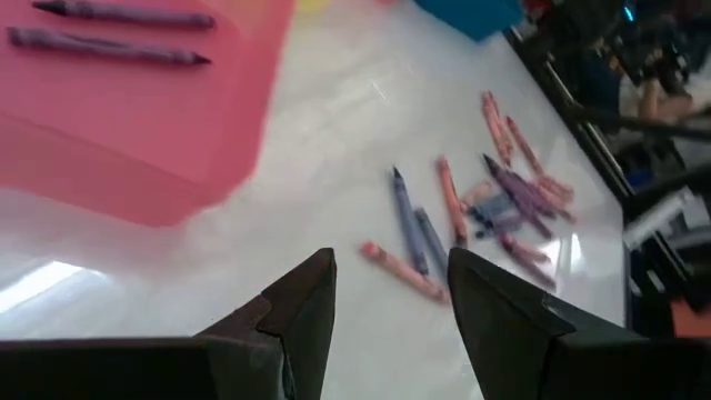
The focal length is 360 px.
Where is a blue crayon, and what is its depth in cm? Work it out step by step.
Location: (413, 233)
Endpoints: (394, 168), (424, 275)
Size in pixels = √((424 - 394)² + (275 - 168)²) = 111 px
True size ≈ 9.4 cm
Distance from the camera = focal length × true size / size in pixels = 360 × 9.4 / 111 = 30.5 cm
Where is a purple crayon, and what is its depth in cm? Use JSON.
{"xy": [42, 39], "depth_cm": 16.9}
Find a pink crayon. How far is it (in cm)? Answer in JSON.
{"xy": [376, 255], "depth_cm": 25.7}
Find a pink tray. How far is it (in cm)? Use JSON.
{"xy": [131, 135], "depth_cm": 18.6}
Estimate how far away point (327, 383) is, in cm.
20.3
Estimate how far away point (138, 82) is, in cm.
19.8
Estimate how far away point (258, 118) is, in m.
0.163
